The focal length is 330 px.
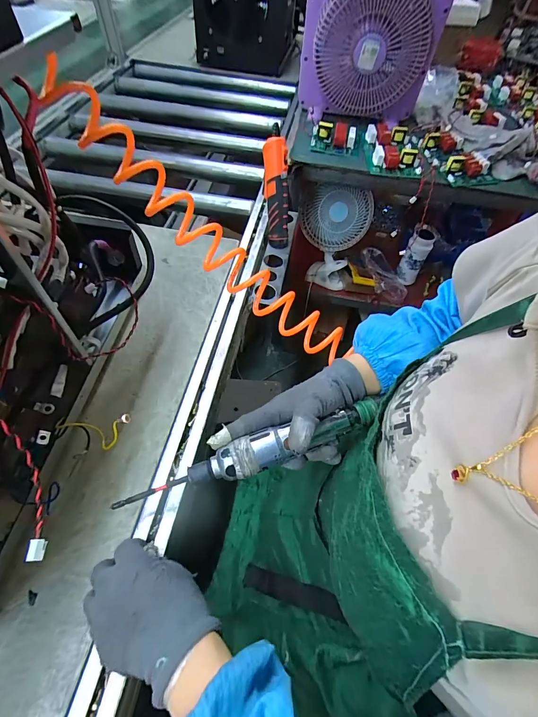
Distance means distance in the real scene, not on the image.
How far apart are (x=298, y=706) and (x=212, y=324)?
465mm

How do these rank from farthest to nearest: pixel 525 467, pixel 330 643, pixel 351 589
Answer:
pixel 330 643 > pixel 351 589 > pixel 525 467

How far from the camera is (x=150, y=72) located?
108.2 centimetres

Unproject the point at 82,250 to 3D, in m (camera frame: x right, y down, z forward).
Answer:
(-0.293, -0.170, 0.520)

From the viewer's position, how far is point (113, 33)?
105.3 cm

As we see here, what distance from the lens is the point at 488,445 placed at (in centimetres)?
19.7

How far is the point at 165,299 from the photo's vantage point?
1.829 ft

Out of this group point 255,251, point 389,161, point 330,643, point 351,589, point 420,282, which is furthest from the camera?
point 420,282

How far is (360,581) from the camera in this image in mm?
225

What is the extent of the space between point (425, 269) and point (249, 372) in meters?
0.75

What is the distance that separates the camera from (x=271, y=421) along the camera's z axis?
1.199 feet

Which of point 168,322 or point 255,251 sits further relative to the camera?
point 255,251

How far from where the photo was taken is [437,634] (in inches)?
6.88

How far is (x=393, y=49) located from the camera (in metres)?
0.76

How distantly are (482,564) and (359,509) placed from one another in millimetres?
81

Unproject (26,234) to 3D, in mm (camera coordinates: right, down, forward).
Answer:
(-237, -120, 323)

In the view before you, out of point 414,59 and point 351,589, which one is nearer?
point 351,589

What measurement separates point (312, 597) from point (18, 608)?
0.30 meters

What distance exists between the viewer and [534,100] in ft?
3.39

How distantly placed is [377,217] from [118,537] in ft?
4.26

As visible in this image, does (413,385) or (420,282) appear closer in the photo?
(413,385)

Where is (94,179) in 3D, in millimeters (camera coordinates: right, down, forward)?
(-398, -408, 757)

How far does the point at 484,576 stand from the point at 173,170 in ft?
3.14
